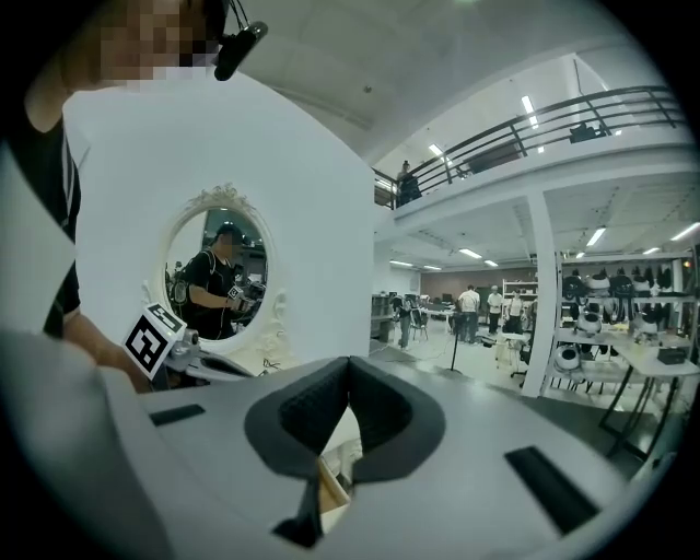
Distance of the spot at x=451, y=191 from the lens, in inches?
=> 83.3 inches.
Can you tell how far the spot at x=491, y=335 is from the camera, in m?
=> 3.963 meters.
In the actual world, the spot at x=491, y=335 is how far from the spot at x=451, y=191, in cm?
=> 450.5 centimeters.
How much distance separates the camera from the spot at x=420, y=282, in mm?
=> 5914 millimeters.
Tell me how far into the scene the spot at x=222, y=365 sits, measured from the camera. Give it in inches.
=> 8.2 inches.
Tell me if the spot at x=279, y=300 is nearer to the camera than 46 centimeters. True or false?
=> False.
